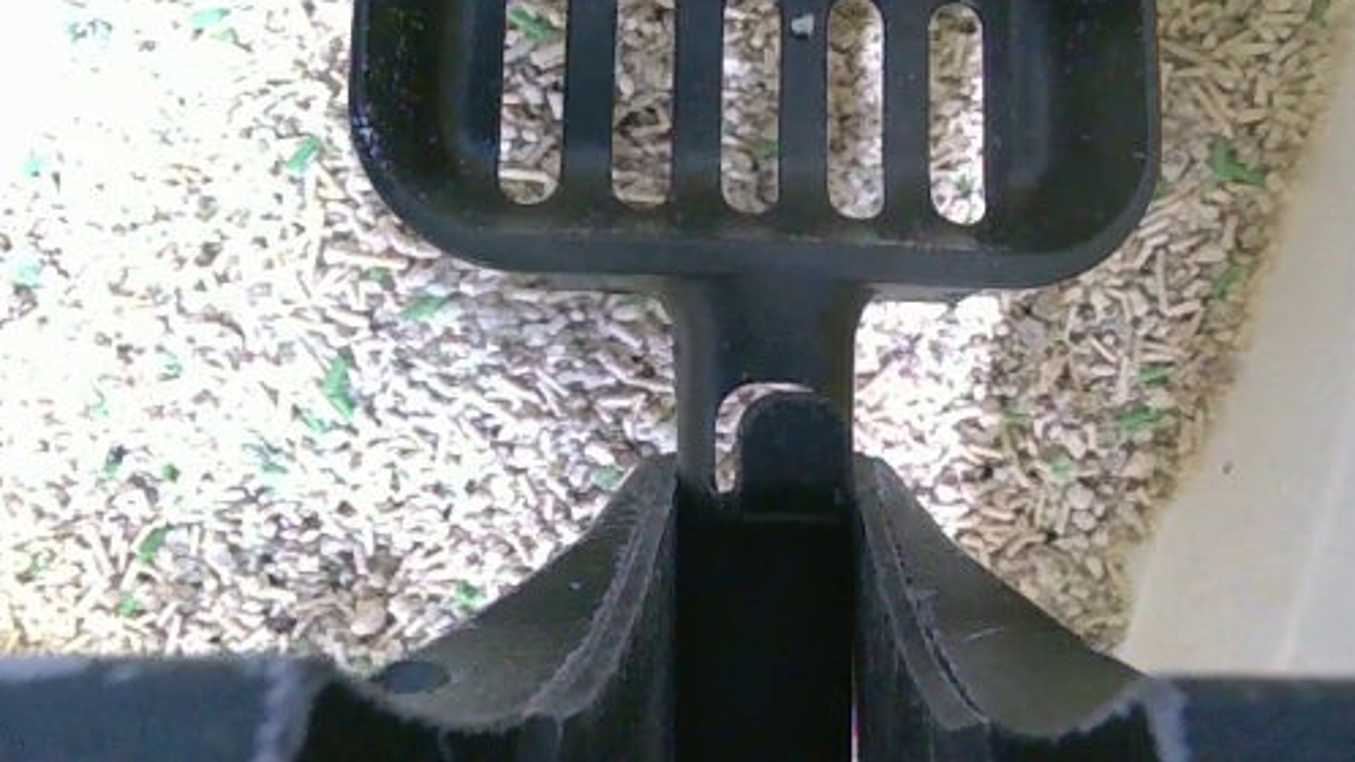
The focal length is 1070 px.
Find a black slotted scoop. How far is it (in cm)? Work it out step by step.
Pixel: (768, 289)
Opposite edges: (352, 97), (1154, 100)
Apparent span = √((1154 - 352)² + (100 - 97)²) = 802 px
Physical span ≈ 10.1 cm
Depth = focal length × physical span / apparent span = 1070 × 10.1 / 802 = 13.5 cm
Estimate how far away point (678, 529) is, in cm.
12.5
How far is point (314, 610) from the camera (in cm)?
19.2
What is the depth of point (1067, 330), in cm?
20.5
